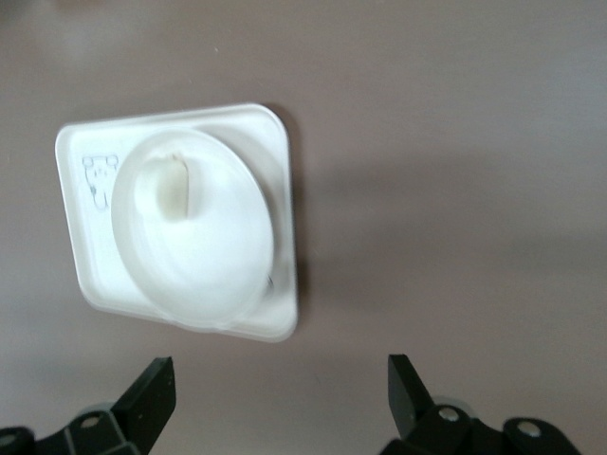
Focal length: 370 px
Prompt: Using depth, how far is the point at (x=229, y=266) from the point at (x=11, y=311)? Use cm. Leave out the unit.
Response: 41.2

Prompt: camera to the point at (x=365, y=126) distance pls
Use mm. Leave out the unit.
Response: 289

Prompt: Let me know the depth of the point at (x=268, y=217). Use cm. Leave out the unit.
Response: 32.9

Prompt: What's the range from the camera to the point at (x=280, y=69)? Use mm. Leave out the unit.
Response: 307

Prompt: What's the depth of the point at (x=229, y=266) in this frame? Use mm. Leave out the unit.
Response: 363

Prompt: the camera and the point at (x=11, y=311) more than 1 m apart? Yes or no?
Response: No

